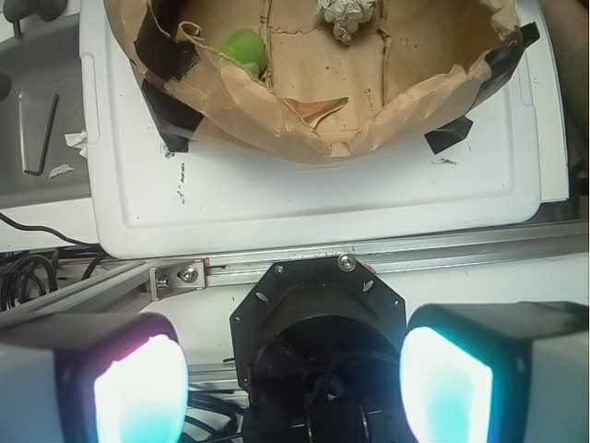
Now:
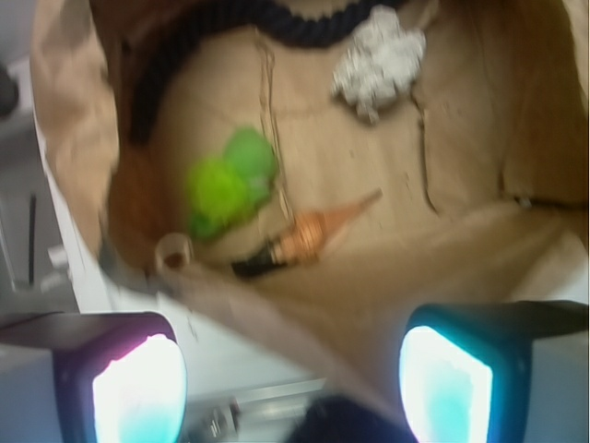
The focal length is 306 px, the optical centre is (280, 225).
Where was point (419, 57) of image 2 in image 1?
out of view
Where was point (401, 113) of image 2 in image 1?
[370, 41]
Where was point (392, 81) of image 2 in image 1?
[358, 3]
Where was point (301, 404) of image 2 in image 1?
[261, 273]
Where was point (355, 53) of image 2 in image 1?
out of view
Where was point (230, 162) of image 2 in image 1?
[232, 50]
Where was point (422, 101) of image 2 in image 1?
[386, 34]
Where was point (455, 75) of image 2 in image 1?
[415, 18]
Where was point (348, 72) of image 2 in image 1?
out of view
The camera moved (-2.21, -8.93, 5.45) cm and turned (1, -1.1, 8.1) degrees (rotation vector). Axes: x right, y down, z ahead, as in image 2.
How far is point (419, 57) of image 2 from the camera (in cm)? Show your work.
In image 1: out of view, so can't triangulate
Estimated depth ≈ 15.8 cm
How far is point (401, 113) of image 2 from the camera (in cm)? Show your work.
In image 1: (370, 41)
Lens distortion: too large to triangulate
Estimated depth ≈ 20.2 cm
